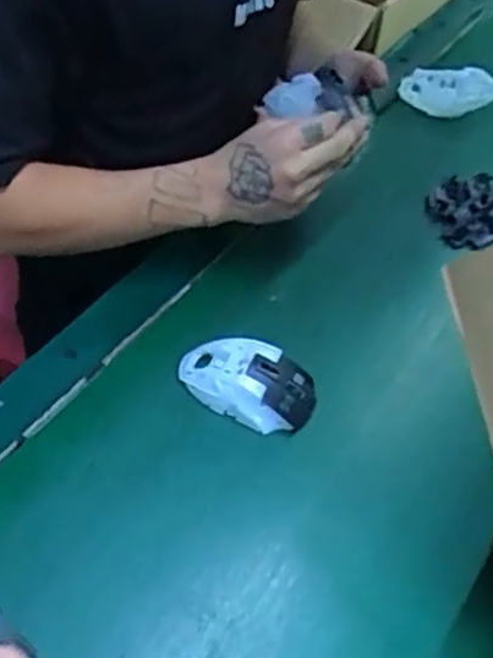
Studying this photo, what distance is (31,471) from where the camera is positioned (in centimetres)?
54.3

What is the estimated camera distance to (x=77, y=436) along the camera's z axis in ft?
1.871

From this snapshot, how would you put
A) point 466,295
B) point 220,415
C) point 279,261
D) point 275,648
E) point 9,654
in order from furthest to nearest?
point 279,261
point 220,415
point 275,648
point 466,295
point 9,654

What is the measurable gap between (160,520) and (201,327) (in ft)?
0.660

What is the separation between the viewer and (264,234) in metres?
0.745

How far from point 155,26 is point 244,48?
0.348 feet

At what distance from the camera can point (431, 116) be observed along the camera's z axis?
3.113 ft

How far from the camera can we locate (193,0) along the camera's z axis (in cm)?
61.5

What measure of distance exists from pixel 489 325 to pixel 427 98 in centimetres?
57.7

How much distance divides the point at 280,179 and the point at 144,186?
0.375 feet

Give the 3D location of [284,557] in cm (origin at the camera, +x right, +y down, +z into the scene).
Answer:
(2.9, 17.3, 52.8)

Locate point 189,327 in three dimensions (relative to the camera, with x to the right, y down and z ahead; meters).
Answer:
(-0.054, -0.001, 0.665)

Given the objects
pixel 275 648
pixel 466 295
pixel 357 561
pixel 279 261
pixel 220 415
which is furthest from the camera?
pixel 279 261

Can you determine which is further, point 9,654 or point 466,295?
point 466,295

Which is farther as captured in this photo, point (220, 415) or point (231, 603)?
point (220, 415)

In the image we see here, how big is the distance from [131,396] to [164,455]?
0.210 feet

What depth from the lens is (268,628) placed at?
1.593ft

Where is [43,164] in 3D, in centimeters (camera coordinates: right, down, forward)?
(-16.9, -13.6, 60.0)

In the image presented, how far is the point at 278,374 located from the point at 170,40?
0.981 feet

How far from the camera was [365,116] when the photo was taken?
0.641 meters

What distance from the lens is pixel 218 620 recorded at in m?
0.482

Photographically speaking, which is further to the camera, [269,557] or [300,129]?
[300,129]

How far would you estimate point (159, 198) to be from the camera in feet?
2.055
